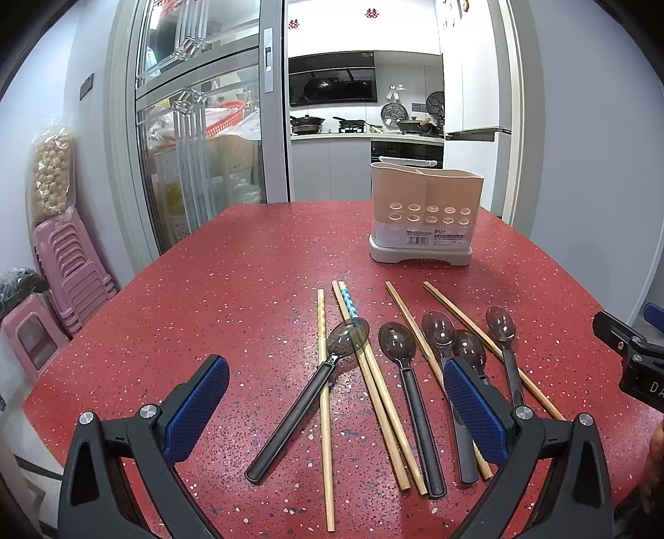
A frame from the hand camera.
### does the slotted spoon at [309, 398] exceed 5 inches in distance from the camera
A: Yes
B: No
A

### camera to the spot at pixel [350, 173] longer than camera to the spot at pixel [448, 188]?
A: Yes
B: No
A

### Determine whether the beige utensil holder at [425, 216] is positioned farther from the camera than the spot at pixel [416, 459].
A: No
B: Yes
B

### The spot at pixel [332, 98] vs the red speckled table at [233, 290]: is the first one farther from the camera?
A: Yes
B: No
A

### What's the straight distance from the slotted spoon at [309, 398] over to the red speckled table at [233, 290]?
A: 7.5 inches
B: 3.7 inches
A

